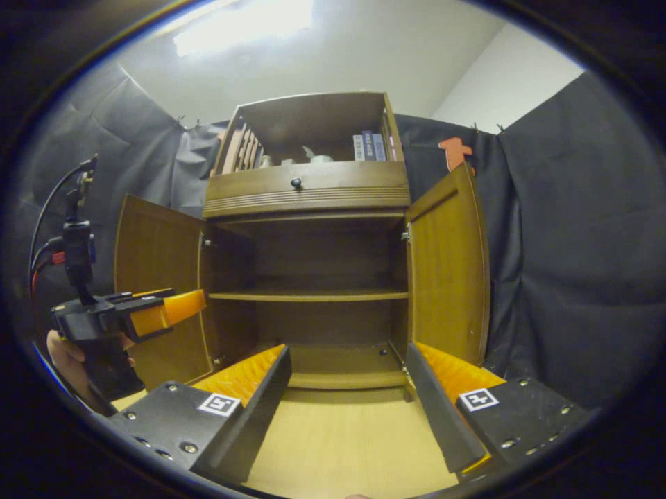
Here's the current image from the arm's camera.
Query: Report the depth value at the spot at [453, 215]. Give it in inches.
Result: 11.2
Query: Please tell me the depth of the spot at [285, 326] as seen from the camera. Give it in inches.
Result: 33.6
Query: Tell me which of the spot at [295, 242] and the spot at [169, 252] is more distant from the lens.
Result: spot at [295, 242]
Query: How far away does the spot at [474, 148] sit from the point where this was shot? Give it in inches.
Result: 35.4
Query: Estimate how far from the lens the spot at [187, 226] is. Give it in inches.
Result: 17.9
